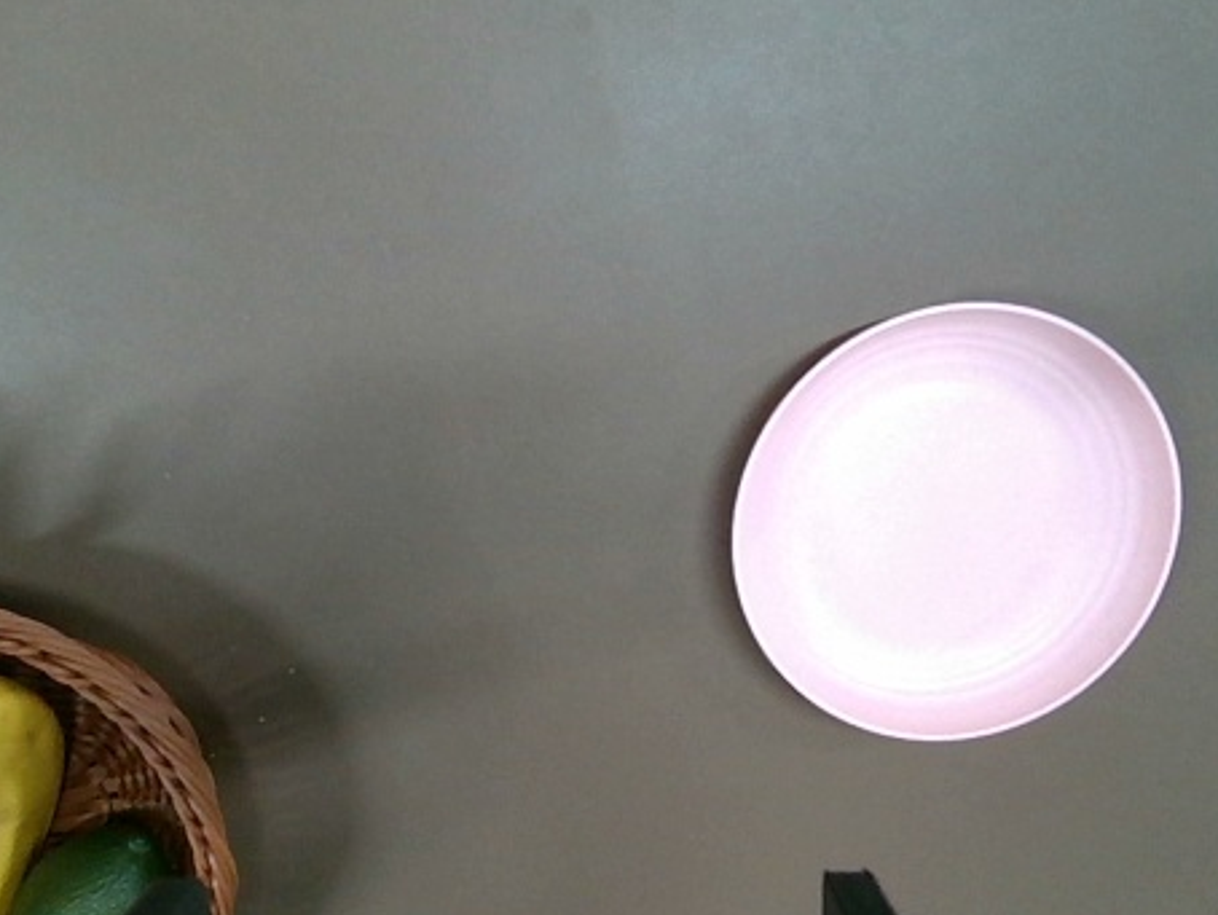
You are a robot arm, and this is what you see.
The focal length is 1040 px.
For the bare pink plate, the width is 19.6 centimeters.
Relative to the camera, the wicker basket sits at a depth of 40.9 centimeters.
